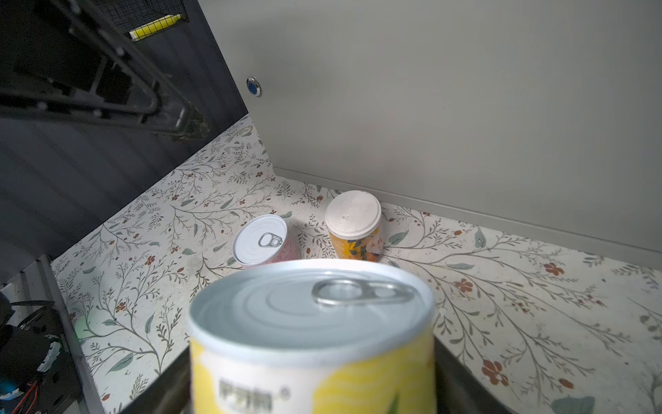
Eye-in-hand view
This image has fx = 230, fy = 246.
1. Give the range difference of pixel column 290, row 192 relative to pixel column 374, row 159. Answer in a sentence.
In this image, pixel column 290, row 192 is behind pixel column 374, row 159 by roughly 4.8 in.
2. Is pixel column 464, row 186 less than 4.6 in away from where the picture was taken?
No.
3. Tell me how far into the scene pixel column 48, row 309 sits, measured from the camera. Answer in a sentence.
Pixel column 48, row 309 lies at roughly 14.9 in from the camera.
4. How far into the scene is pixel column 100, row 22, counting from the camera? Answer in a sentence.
The photo places pixel column 100, row 22 at a depth of 3.5 in.
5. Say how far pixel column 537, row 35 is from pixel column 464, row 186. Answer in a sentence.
Measured in 3D, the distance from pixel column 537, row 35 to pixel column 464, row 186 is 5.7 in.
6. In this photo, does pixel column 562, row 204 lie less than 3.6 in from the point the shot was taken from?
No.
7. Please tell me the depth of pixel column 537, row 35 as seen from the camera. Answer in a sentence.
Along the camera's viewing axis, pixel column 537, row 35 is 6.5 in out.
